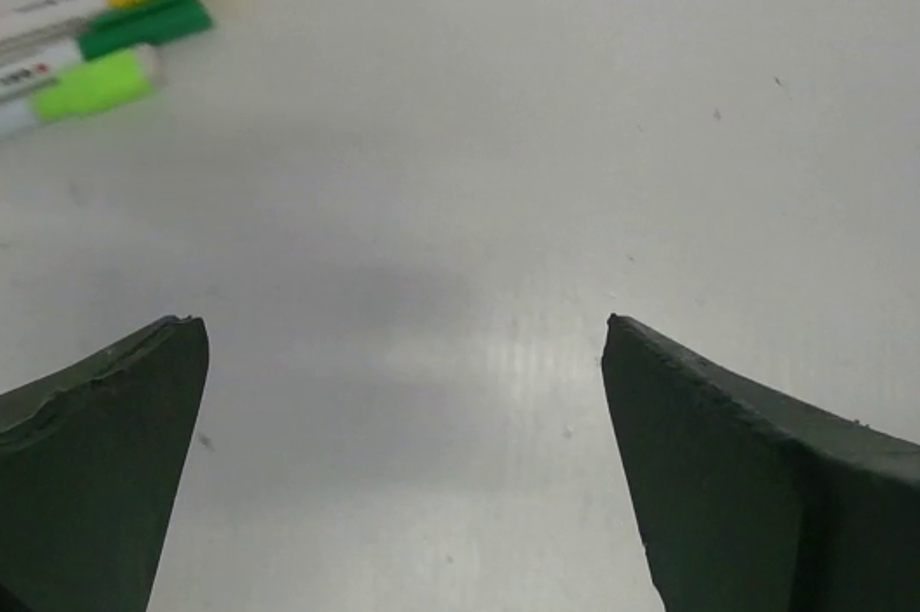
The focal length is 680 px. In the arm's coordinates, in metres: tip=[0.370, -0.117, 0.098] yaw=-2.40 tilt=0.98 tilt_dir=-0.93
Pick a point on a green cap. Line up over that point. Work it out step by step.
Green cap: pixel (174, 16)
Where the gripper would land: (371, 327)
Gap right in the image ≈ -0.064 m
Gap up in the image ≈ 0.098 m
Image right, in the arm's axes = (cos(yaw), sin(yaw)) = (cos(-2.40), sin(-2.40)) = (-0.737, -0.675)
Image up, in the arm's axes = (-sin(yaw), cos(yaw)) = (0.675, -0.737)
Move = gap right · image right + gap up · image up = -0.064 · (-0.737, -0.675) + 0.098 · (0.675, -0.737) = (0.113, -0.029) m
Goal = tip + move = (0.370, -0.117) + (0.113, -0.029) = (0.483, -0.146) m
Distance to move = √(0.113² + (-0.029)²) = 0.117 m
Already lined up (within 0.02 m)? 0.117 ≥ 0.02, so no
